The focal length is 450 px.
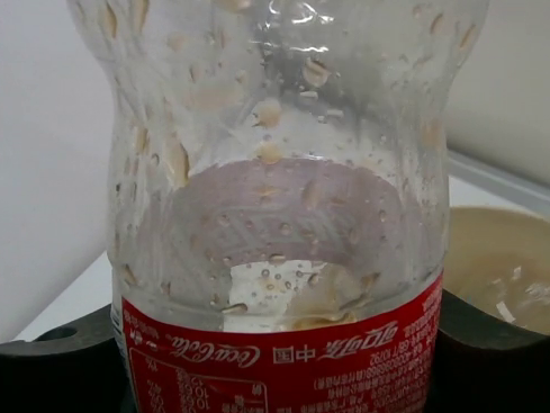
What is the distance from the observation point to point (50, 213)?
25.58 inches

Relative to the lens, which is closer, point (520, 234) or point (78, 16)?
point (520, 234)

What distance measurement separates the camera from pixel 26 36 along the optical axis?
54.0 centimetres

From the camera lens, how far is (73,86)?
598 mm

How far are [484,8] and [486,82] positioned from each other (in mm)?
95

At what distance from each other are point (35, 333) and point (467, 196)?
2.075 ft

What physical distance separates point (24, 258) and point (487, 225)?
61.8cm

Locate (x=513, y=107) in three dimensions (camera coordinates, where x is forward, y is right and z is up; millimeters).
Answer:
(489, 277, 115)

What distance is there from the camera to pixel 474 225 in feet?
0.93

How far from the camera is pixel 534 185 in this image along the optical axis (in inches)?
21.25

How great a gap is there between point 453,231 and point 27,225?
574mm

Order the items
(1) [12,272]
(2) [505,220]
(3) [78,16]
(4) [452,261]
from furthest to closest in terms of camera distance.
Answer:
1. (1) [12,272]
2. (3) [78,16]
3. (4) [452,261]
4. (2) [505,220]

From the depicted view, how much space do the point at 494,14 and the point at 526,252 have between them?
0.883 feet

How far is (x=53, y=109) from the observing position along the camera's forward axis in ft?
1.95

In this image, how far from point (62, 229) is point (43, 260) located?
0.173 feet

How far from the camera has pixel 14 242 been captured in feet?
2.08

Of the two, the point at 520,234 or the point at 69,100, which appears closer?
the point at 520,234

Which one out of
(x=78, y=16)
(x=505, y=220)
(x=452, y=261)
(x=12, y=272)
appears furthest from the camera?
(x=12, y=272)

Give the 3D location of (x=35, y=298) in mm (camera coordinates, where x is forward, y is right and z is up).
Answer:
(690, -353, -136)

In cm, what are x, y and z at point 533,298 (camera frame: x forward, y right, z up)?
(29.4, 17.9, -6.4)

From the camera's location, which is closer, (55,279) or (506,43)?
(506,43)

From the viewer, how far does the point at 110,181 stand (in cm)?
67.7

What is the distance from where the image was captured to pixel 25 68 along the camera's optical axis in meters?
0.55
